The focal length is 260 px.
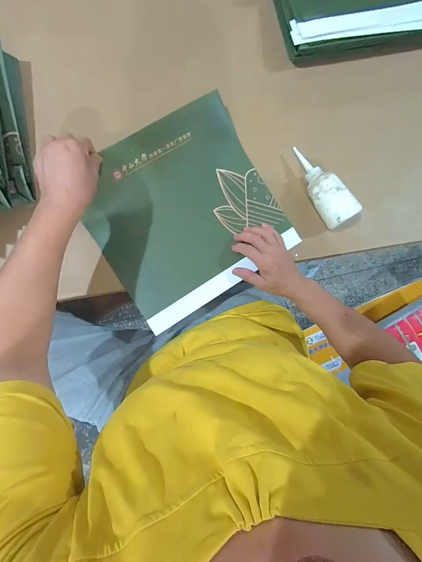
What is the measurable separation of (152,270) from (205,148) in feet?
0.809

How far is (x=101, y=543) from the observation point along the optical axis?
16.7cm

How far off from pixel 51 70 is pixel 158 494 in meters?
0.663

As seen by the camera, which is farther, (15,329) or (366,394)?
(366,394)

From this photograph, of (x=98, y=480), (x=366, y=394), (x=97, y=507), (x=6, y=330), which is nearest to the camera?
(x=97, y=507)

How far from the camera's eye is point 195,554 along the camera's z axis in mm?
155

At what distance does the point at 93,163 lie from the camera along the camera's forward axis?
0.369m

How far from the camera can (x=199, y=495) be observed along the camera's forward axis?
185 millimetres

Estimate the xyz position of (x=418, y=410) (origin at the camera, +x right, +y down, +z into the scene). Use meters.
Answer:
(0.183, 0.114, 0.227)

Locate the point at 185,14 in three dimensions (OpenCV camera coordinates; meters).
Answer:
(-0.048, -0.506, 0.488)

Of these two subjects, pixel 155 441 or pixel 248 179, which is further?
pixel 248 179

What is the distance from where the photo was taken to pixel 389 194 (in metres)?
0.470

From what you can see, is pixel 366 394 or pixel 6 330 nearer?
pixel 6 330

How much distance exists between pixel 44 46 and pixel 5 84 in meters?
0.125

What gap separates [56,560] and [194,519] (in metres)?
0.088

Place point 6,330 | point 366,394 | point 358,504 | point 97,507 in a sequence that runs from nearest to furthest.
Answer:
point 358,504
point 97,507
point 6,330
point 366,394

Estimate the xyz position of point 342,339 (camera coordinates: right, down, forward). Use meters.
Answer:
(0.209, 0.093, 0.409)

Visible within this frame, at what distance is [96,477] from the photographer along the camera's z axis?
8.45 inches

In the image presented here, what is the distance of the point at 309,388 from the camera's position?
0.245 meters

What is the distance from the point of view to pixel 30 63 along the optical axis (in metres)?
0.463

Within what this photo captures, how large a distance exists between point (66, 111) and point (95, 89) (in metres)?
0.073

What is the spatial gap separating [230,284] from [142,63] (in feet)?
1.533

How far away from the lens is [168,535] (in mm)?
165
